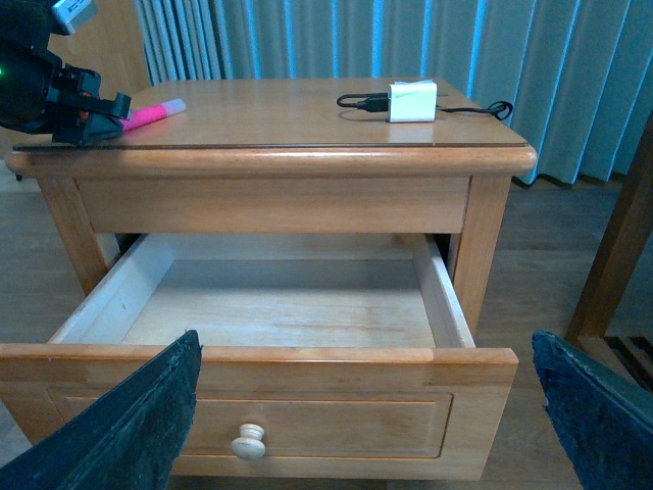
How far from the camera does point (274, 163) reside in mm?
357

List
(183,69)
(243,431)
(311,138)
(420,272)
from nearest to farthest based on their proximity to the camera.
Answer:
(243,431) → (311,138) → (420,272) → (183,69)

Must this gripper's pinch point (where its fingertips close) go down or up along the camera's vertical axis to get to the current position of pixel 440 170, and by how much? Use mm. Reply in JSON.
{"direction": "up", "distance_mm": 92}

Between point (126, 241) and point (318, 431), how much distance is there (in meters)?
0.315

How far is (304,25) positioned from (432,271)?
114.7 centimetres

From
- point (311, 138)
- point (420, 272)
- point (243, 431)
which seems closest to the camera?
point (243, 431)

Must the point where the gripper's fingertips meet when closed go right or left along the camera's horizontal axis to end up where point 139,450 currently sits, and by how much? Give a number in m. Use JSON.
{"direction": "left", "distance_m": 0.042}

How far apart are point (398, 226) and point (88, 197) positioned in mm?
304

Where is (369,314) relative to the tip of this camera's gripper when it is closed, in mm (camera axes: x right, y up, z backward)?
(40, -51, -358)

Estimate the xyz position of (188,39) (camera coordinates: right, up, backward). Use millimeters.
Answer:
(-428, 648, -1239)

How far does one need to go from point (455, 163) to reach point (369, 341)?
19.7cm

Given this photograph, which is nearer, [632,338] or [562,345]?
[562,345]

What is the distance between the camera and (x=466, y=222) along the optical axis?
0.393 meters

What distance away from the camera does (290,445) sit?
314 mm

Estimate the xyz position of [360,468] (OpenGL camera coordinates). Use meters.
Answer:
(0.027, -0.177, -0.327)

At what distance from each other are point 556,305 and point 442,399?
2.563 feet

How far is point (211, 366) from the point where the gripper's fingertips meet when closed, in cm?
20.0

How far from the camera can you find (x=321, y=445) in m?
0.313

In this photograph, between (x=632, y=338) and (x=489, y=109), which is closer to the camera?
(x=489, y=109)

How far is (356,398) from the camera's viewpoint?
0.932 feet

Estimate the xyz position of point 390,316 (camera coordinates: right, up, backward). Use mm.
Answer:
(71, -75, -456)

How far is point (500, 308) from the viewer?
36.04 inches

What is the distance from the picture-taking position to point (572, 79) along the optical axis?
1.385 metres

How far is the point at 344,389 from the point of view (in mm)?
279

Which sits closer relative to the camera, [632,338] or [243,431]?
[243,431]

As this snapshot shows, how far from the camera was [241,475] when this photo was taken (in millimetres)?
337

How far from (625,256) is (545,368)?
0.731 metres
